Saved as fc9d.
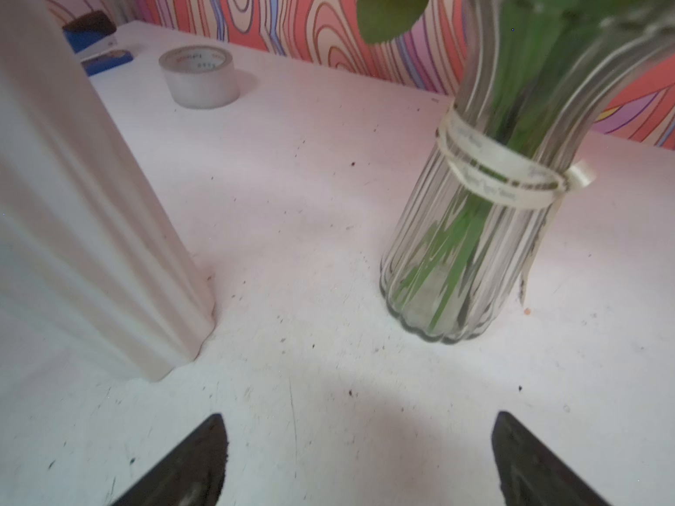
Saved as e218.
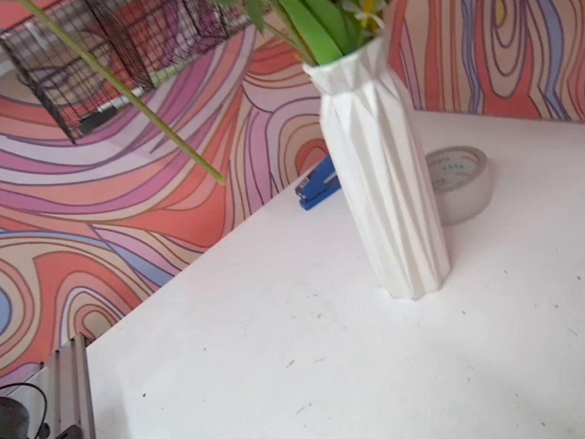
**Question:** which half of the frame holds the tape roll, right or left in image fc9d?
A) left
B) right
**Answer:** A

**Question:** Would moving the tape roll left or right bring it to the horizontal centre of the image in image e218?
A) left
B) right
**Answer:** A

